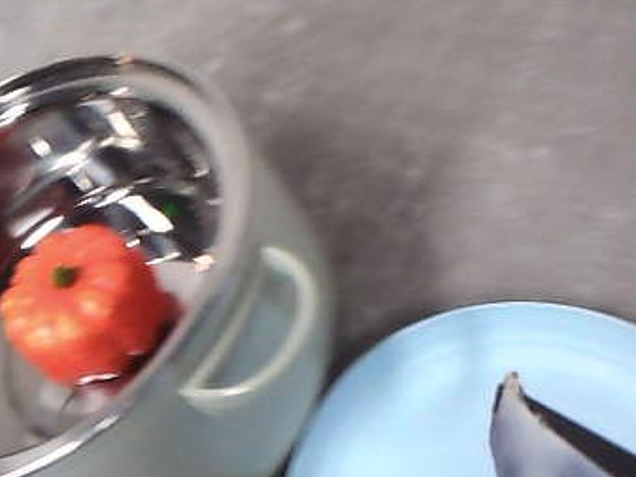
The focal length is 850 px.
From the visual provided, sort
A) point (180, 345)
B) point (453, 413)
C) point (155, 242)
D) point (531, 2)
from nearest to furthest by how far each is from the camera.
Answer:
point (180, 345) < point (453, 413) < point (155, 242) < point (531, 2)

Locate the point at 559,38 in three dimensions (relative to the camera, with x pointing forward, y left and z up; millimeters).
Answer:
(517, -140, 117)

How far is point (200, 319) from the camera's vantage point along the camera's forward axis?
1.066 ft

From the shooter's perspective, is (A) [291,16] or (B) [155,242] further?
(A) [291,16]

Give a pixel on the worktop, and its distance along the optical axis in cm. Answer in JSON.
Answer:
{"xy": [512, 57], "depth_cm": 52.2}

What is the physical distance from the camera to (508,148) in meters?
0.49

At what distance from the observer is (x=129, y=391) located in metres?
0.32

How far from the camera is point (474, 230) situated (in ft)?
1.52

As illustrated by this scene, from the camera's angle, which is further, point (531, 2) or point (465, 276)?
point (531, 2)

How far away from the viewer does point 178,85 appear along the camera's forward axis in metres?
0.40

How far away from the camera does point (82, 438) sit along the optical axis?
31.0 centimetres

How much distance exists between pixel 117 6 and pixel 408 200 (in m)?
0.34

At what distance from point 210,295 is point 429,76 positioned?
26.4 cm

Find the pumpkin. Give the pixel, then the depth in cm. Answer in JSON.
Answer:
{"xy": [82, 304], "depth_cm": 38.3}

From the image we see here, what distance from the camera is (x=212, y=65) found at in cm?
60.9

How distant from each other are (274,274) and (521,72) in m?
0.24

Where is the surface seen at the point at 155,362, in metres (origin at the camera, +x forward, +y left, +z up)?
(0.319, 0.062, -0.048)

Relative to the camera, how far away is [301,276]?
33.4 centimetres

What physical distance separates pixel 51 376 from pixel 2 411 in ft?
0.19
